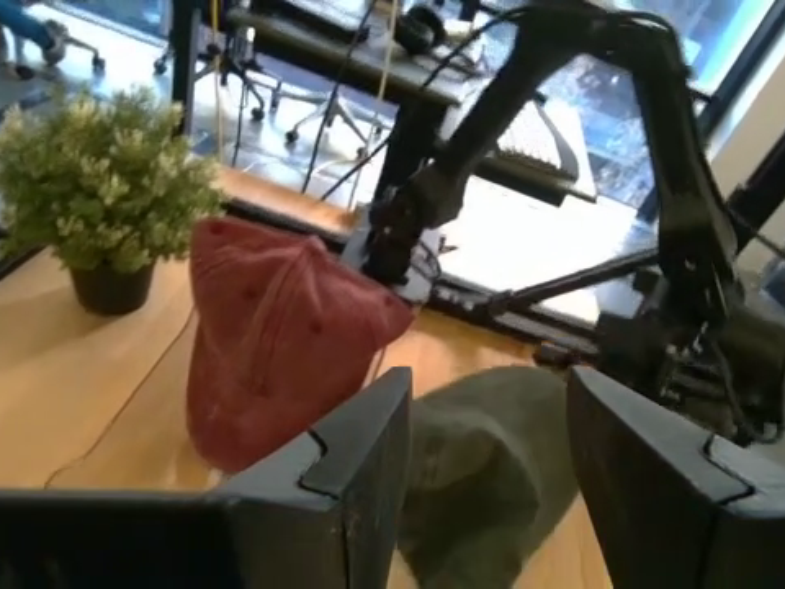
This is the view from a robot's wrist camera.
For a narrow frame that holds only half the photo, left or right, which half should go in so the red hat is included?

Left.

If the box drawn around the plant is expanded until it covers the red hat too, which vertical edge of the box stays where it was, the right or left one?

Left.

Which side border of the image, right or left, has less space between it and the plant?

Left.

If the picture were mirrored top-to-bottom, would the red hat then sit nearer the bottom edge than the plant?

No.

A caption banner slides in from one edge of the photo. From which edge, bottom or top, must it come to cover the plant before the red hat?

Top.

